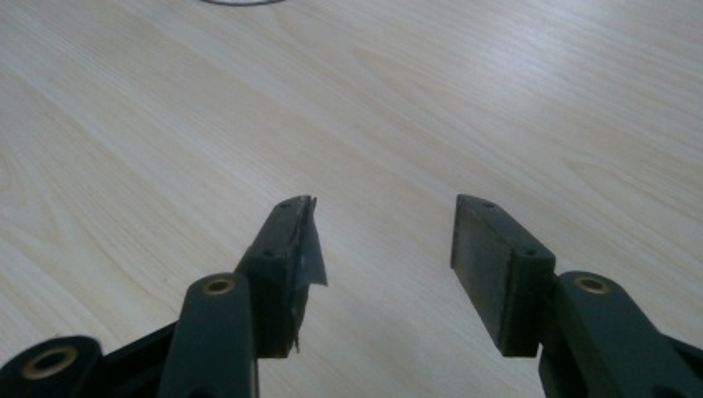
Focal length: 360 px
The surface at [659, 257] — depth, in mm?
Roughly 175 millimeters.
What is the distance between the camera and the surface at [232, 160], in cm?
Maybe 20.0 centimeters.
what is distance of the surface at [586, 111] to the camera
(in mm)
Its depth is about 217 millimeters.
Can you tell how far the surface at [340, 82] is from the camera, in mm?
Estimated at 227 millimeters.
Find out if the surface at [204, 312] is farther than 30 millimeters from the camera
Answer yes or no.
Yes
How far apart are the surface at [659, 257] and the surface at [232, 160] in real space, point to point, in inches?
8.8 inches
